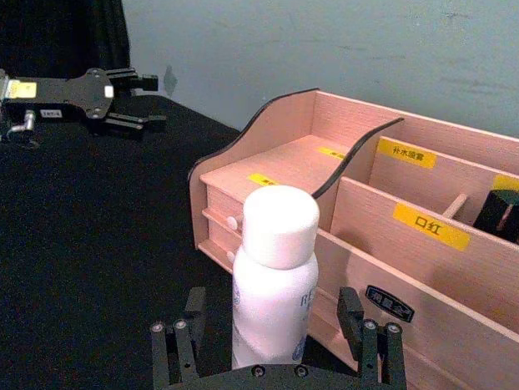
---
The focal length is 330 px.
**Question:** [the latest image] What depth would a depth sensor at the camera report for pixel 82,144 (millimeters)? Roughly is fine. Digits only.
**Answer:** 570

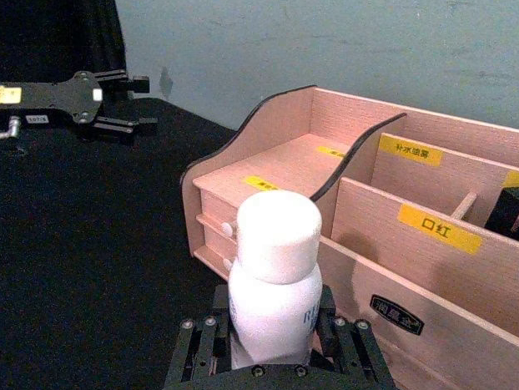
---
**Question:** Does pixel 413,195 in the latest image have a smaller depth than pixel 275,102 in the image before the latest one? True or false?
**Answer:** true

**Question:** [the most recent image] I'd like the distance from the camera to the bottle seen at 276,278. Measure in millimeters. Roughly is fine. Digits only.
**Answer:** 124

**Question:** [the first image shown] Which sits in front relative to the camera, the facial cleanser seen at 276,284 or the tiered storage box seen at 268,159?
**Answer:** facial cleanser

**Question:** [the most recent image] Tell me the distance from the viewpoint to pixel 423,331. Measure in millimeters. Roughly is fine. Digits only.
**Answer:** 179

